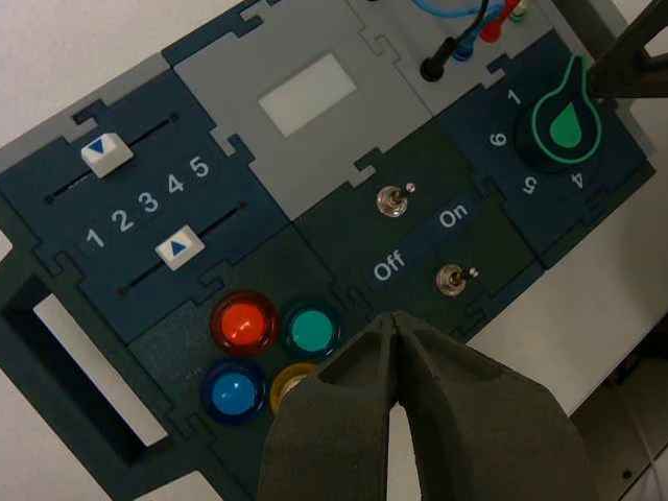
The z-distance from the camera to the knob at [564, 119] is 23.9 centimeters.
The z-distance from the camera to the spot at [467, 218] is 25.0 centimeters.
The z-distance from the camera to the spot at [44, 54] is 31.1 centimeters.
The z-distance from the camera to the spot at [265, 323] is 22.6 centimeters.
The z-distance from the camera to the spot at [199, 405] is 22.5 centimeters.
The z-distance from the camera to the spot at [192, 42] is 23.9 centimeters.
